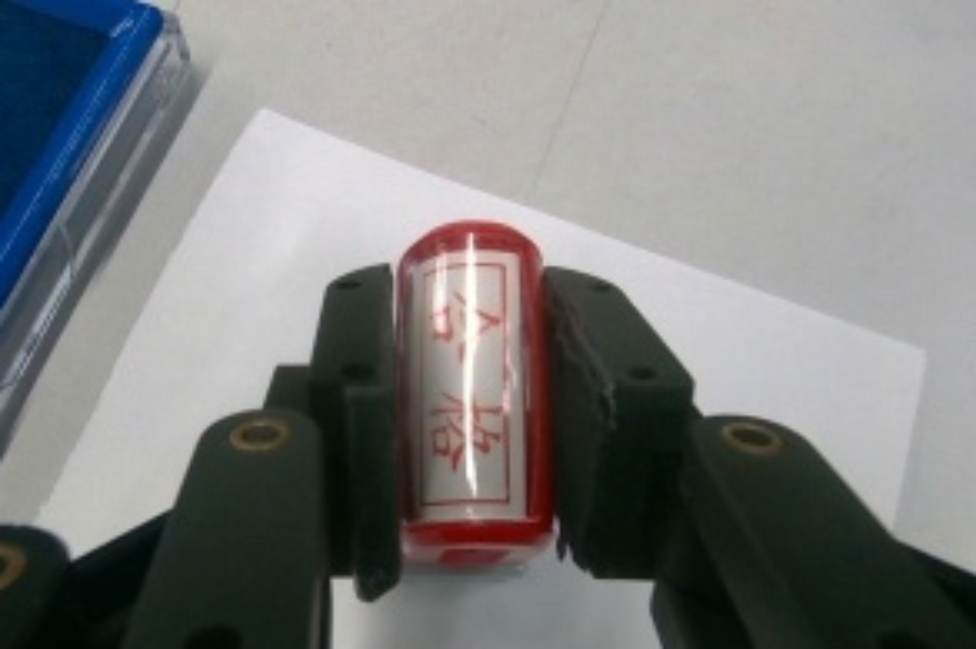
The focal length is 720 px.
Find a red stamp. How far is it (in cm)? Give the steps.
Position in the image: (468, 407)
Endpoints: (466, 221), (480, 563)
Size in pixels = sqrt((480 - 466)^2 + (563 - 221)^2) = 342 px
Physical size ≈ 5.1 cm
Depth = focal length * physical size / size in pixels = 720 * 5.1 / 342 = 10.7 cm
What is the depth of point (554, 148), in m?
0.157
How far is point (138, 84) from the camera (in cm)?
14.5
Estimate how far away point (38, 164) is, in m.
0.136
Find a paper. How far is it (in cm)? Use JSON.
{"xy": [791, 381], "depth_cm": 14.4}
